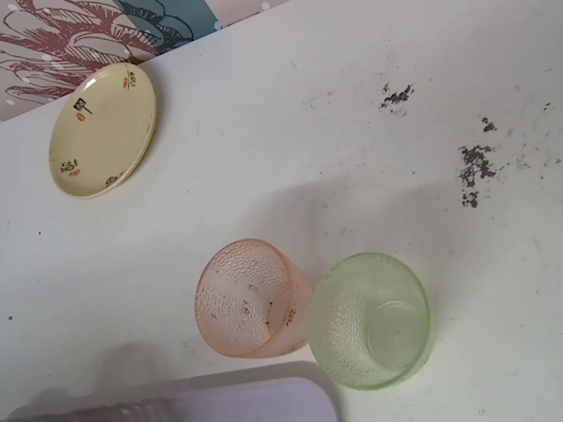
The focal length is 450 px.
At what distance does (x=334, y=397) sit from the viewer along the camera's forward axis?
1.032ft

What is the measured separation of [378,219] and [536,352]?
14.3 centimetres

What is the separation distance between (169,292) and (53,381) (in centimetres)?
15.4

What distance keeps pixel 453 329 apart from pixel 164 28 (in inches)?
17.08

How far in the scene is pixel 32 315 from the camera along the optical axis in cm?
49.8

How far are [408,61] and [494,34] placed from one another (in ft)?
0.226

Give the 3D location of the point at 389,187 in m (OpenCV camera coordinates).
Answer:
(0.088, -0.016, 0.353)

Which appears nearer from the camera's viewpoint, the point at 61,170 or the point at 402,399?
the point at 402,399

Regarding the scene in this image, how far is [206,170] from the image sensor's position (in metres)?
0.450

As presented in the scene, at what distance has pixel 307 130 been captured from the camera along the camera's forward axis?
16.15 inches

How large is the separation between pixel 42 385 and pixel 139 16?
14.72 inches

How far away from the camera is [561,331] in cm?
26.2

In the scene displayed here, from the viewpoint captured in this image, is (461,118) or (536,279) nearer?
(536,279)

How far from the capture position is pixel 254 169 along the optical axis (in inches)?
16.65

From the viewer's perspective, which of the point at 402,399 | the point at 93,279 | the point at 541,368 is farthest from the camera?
the point at 93,279

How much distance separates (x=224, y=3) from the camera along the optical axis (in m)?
0.504

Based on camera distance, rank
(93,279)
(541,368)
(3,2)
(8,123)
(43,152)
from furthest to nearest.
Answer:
(8,123) > (43,152) > (3,2) > (93,279) > (541,368)

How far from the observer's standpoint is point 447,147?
34.2 cm

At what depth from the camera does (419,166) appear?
0.348 metres

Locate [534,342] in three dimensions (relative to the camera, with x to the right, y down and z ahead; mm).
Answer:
(165, 80, 267)

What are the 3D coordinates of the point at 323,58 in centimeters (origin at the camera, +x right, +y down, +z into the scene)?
(4.2, -12.9, 42.9)

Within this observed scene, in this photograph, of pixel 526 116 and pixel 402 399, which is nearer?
pixel 402 399

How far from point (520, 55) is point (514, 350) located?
0.210 meters
